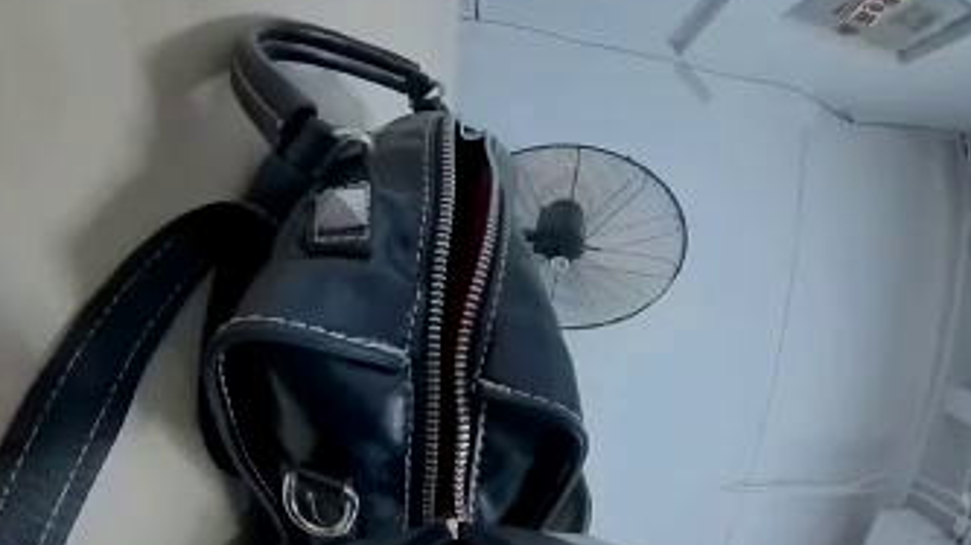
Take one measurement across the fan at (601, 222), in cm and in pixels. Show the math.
Real span ≈ 55.1 cm
Opposite edges: (568, 146), (639, 309)
Apparent span = √((639 - 568)² + (309 - 146)²) = 178 px
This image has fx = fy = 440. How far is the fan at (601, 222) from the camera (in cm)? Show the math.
Depth = focal length × real span / apparent span = 440 × 55.1 / 178 = 136.2 cm
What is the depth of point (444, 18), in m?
0.552
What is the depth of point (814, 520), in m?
1.665
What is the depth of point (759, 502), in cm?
167.8
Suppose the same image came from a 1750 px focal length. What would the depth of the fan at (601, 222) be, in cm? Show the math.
Depth = focal length × real span / apparent span = 1750 × 55.1 / 178 = 541.7 cm
